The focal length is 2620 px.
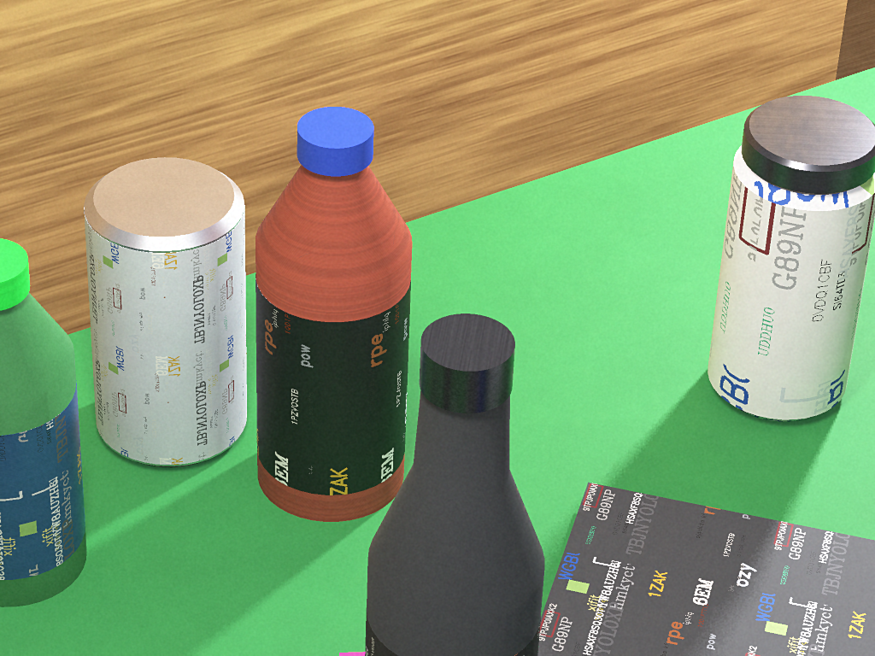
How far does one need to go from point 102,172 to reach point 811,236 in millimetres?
389

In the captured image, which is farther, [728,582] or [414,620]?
[728,582]

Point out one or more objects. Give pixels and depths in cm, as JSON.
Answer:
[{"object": "jar", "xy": [794, 258], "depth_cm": 110.8}, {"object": "bottle", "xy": [332, 329], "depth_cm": 104.3}]

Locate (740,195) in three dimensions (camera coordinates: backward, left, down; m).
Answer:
(-1.111, -0.129, -0.056)

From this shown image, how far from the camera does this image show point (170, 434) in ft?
3.65

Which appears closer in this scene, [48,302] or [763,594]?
[763,594]

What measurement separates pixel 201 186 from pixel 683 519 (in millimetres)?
245

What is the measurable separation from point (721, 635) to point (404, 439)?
0.16m

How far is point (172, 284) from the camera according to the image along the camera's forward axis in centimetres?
106.5

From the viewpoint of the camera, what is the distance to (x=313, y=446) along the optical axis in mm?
1080

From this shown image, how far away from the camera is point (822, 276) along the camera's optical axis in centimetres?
111.4

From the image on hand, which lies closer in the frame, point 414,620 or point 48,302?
point 414,620

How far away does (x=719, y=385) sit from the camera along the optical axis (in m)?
1.17

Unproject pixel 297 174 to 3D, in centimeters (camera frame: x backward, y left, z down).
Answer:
(-103.4, 5.5, -6.1)

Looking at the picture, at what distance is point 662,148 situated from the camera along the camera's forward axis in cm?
134.3

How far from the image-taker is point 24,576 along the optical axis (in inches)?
41.27

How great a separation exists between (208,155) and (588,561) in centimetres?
37.0

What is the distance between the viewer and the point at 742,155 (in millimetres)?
1109
